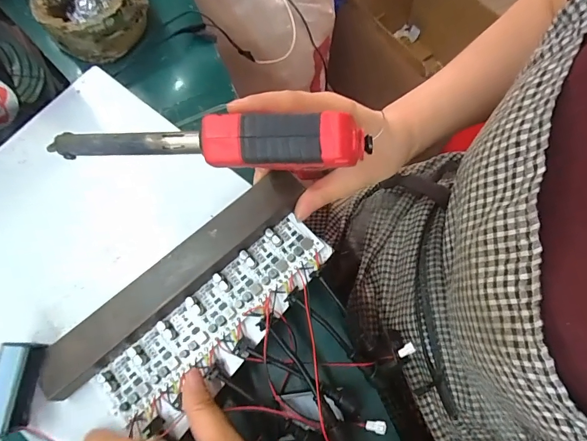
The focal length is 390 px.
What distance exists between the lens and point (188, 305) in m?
0.27

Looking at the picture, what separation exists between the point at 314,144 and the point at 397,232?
23.3 centimetres

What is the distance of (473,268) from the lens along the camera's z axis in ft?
0.68

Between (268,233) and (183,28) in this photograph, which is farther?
(183,28)

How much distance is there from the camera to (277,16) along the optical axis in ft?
2.10

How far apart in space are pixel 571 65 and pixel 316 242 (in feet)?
0.58

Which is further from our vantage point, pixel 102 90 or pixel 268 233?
pixel 102 90

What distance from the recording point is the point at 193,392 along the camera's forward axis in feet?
0.77

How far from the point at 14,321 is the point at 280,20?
557 mm

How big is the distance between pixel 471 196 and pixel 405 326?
0.17m

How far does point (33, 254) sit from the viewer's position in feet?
0.99

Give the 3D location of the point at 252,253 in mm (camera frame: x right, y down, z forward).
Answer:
(-28, 25, 282)

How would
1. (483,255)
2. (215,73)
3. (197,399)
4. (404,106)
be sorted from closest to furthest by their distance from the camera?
(483,255) → (197,399) → (404,106) → (215,73)

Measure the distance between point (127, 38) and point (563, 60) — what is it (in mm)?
355

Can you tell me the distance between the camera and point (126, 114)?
0.34 m

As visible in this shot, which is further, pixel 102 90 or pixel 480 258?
pixel 102 90

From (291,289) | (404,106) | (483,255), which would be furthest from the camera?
(404,106)

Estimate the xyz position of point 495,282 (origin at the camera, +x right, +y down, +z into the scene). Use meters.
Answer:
(0.105, 0.032, 0.190)

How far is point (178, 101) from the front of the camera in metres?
0.37

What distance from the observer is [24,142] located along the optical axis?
32.5 centimetres

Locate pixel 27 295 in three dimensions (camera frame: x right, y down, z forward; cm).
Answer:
(-18.7, 5.5, 29.0)

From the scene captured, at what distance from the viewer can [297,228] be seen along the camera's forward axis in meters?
0.28

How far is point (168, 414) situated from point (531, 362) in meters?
0.21
